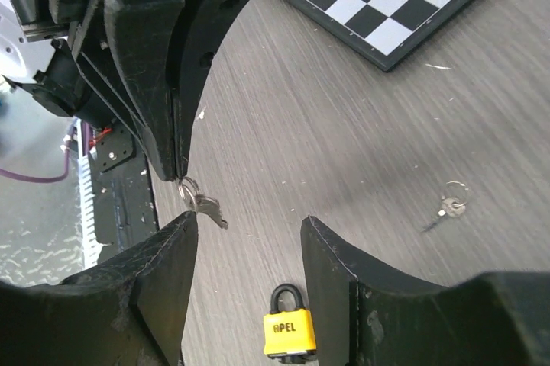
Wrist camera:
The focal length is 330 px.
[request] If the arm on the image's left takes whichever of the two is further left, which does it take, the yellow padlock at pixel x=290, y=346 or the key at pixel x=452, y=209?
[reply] the yellow padlock
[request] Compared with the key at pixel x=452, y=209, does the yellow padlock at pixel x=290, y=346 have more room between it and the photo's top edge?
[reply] yes
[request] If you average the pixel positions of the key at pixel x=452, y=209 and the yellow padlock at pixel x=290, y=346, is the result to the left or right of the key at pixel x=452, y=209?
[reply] left
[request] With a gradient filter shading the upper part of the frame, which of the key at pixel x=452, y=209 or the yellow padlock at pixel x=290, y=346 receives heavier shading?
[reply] the key
